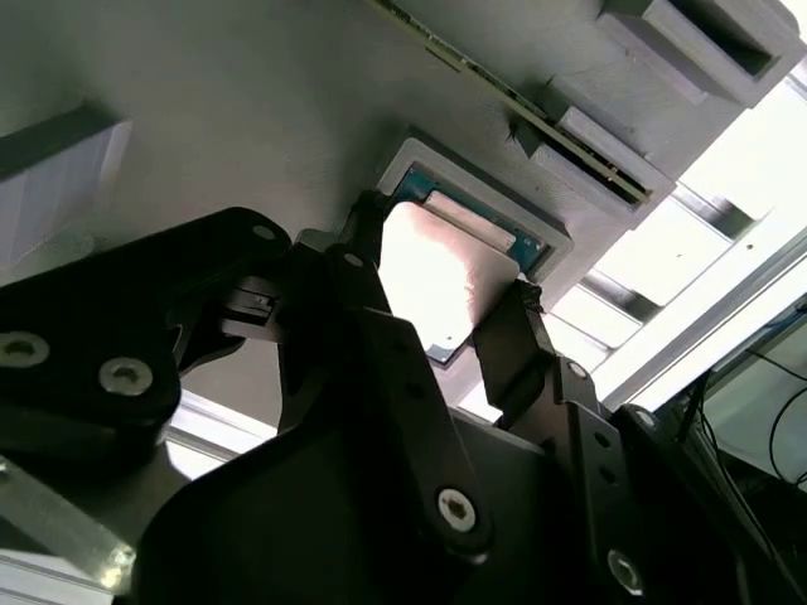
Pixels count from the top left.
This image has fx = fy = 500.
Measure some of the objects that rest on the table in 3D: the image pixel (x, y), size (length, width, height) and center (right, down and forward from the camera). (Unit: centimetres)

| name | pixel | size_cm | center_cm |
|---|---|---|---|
| gray plastic block | [568, 117] | [3.5, 0.6, 2.6] | [5.1, -4.3, 12.9] |
| gray plastic slot holder | [569, 119] | [3.7, 1.5, 2.8] | [4.8, -3.9, 13.0] |

